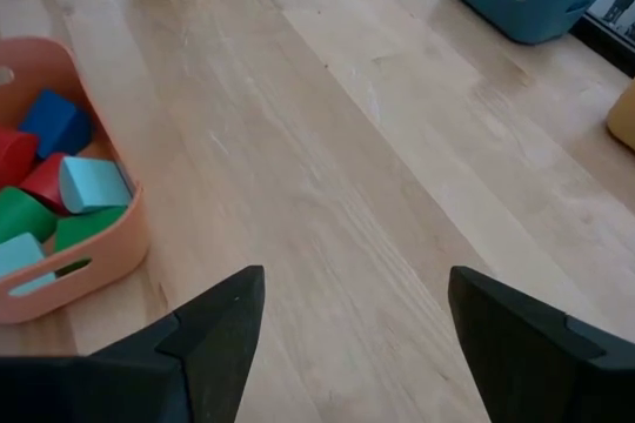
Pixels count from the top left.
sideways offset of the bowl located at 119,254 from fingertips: 10.5 cm left
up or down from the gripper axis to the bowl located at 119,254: down
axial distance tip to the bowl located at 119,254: 6.2 cm
